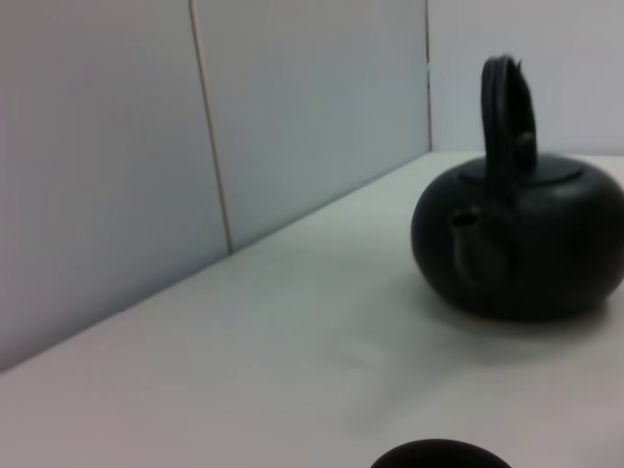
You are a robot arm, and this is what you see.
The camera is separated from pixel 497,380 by 12.1 inches.
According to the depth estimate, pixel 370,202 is 24.6 inches from the camera.
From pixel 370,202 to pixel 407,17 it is 9.3 inches.
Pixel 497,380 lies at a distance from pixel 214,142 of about 11.5 inches.
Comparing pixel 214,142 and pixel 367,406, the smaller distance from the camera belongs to pixel 367,406.
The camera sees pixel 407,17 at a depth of 27.4 inches.
